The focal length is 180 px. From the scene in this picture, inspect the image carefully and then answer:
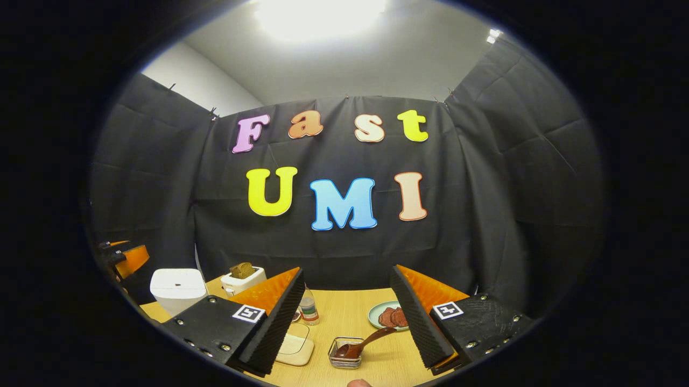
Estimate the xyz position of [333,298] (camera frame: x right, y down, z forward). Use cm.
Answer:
(-5.9, 51.0, 64.3)

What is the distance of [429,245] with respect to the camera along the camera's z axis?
0.843m

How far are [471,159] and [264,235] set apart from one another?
1366 mm

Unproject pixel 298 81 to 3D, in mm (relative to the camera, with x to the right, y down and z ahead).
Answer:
(-746, -2002, 2041)

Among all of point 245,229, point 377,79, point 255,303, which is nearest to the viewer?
point 255,303

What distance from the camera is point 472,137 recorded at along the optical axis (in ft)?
2.721

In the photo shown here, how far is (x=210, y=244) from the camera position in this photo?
920mm

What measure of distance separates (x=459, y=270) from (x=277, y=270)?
105.0 centimetres

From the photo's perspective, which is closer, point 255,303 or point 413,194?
point 255,303

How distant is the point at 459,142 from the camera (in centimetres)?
94.5

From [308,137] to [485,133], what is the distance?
1.099 m

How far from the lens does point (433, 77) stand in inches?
62.89

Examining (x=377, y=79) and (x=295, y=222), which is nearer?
(x=295, y=222)

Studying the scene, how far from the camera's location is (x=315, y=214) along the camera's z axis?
932 mm

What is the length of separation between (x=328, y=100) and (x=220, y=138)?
0.914 meters

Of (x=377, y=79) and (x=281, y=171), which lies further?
(x=377, y=79)

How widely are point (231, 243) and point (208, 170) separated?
66.6 cm

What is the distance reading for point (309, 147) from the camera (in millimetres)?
997

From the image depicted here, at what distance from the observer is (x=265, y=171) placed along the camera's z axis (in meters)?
0.967

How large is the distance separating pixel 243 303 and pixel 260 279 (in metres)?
0.700

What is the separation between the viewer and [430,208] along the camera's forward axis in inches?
34.79

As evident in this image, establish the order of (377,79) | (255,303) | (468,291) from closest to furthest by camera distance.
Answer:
1. (255,303)
2. (468,291)
3. (377,79)

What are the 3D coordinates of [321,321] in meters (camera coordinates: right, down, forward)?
(-0.089, 0.502, 0.456)
